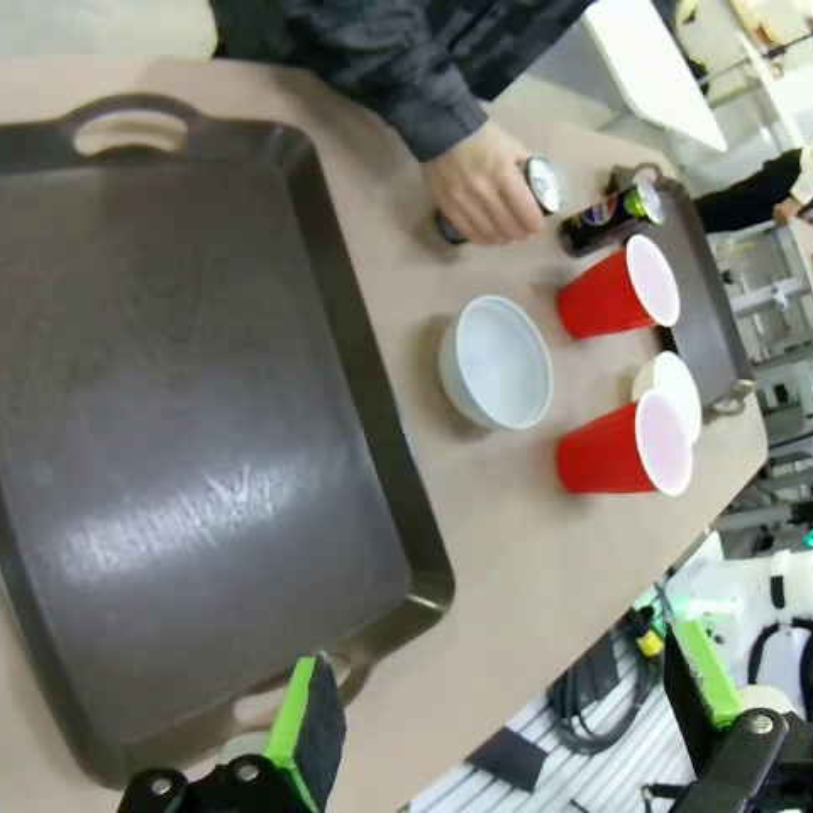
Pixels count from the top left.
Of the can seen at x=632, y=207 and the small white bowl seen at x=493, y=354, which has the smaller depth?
The small white bowl.
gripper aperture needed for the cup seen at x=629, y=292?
80 millimeters.
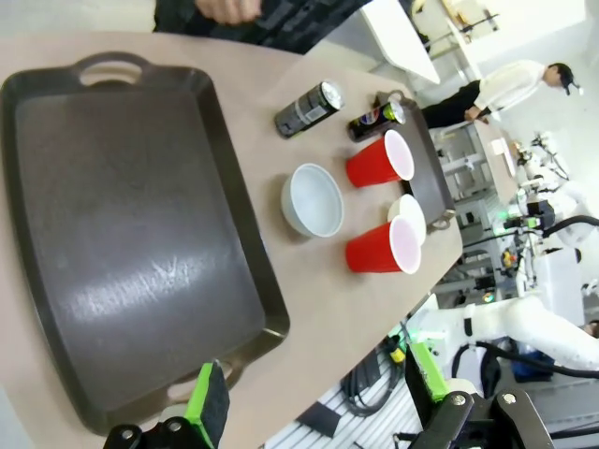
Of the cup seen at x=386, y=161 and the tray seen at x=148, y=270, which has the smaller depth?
The tray.
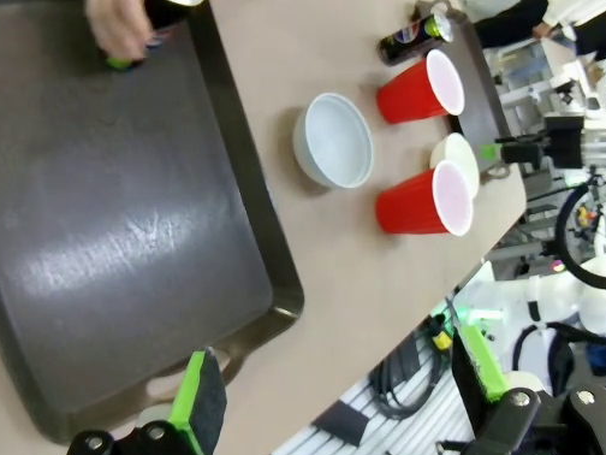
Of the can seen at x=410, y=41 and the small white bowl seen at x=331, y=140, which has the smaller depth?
The small white bowl.
